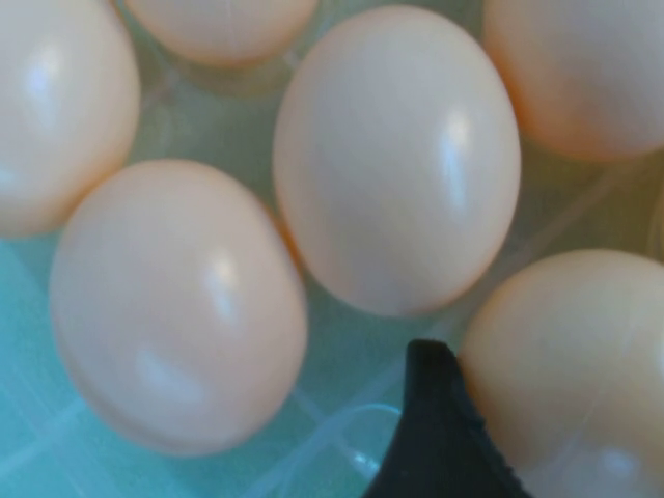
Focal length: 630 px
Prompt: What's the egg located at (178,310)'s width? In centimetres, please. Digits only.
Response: 4.2

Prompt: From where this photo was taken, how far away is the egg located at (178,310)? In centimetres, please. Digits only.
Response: 10.1

